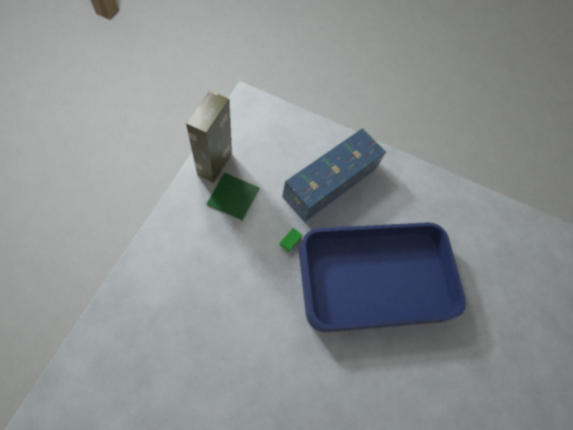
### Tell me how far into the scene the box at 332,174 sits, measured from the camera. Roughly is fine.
That's 30 inches.

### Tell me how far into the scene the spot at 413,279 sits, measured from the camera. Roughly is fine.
That's 30 inches.

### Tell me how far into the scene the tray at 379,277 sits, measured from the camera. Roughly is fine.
That's 30 inches.

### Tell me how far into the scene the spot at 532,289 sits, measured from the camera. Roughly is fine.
That's 31 inches.

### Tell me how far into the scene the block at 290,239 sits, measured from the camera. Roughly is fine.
That's 30 inches.

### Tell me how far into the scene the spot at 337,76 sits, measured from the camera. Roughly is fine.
That's 70 inches.

